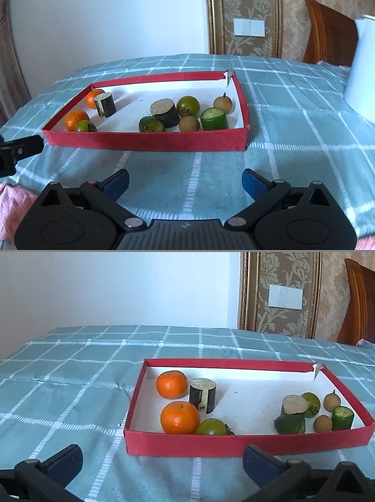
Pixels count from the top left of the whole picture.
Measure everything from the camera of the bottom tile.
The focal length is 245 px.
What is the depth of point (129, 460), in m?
0.238
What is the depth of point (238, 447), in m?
0.228
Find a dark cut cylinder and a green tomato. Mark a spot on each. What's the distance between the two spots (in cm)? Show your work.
Dark cut cylinder: at (202, 394), depth ≈ 29.5 cm
Green tomato: at (212, 428), depth ≈ 23.3 cm
Gap across the image ≈ 3.1 cm
Depth gap = 29.5 - 23.3 = 6.2 cm
Distance = √(gap across the image² + depth gap²) = √(3.1² + 6.2²) = 6.9 cm
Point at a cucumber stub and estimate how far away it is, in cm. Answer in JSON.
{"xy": [343, 416], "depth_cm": 24.4}
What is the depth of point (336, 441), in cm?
22.3
